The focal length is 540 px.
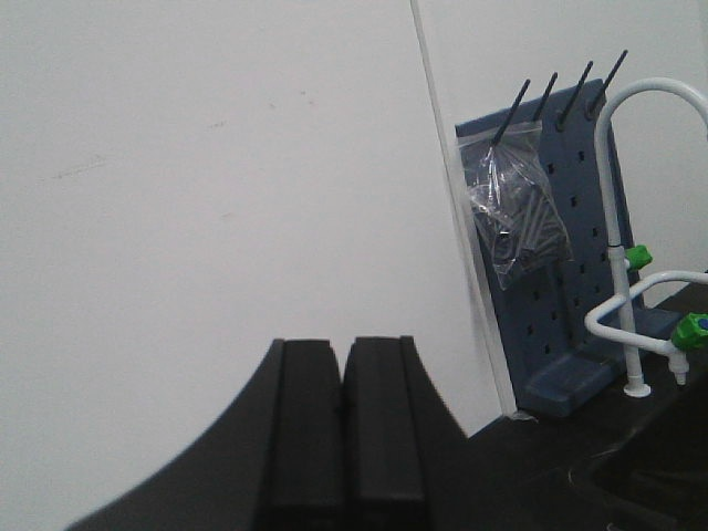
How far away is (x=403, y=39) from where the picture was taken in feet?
2.925

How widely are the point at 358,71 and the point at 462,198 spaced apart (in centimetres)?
28.9

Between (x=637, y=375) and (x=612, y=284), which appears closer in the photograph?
(x=637, y=375)

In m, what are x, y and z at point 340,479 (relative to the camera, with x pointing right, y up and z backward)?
(0.000, -0.034, -0.080)

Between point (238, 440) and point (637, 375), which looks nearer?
point (238, 440)

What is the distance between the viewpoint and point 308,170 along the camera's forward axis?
0.813 m

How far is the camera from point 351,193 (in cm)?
85.5

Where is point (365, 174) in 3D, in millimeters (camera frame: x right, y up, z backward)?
(38, 112, -867)

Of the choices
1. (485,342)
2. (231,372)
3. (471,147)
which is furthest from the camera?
(485,342)

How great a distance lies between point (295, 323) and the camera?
815mm

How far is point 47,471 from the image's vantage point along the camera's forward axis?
2.136ft

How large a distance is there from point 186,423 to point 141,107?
0.416 meters

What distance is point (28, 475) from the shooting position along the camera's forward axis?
2.102ft

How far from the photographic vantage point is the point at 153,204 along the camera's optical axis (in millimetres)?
695

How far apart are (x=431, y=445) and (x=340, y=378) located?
0.025m

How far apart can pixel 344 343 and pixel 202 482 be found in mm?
795

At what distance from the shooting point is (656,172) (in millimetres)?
1271

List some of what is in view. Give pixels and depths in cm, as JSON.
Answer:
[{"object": "white faucet", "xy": [613, 221], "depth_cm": 93.7}, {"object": "blue pegboard", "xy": [564, 277], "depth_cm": 109.4}]
